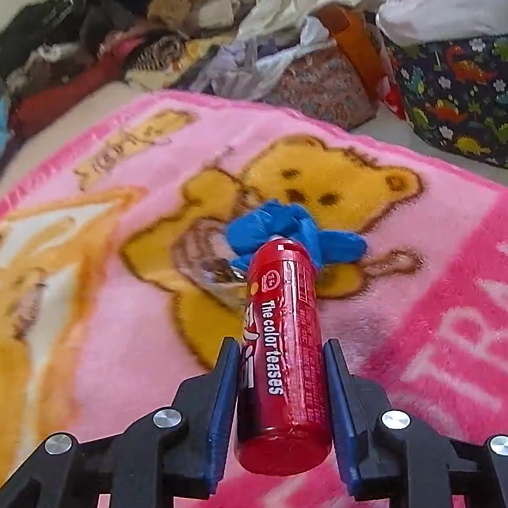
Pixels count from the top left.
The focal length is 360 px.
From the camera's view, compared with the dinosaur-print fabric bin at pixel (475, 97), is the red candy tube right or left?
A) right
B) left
B) left
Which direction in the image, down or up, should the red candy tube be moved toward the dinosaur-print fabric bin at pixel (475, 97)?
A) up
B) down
A) up
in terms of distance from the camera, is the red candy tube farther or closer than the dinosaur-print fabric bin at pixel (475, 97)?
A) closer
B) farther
A) closer
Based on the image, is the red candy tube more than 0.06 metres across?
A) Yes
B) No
B) No
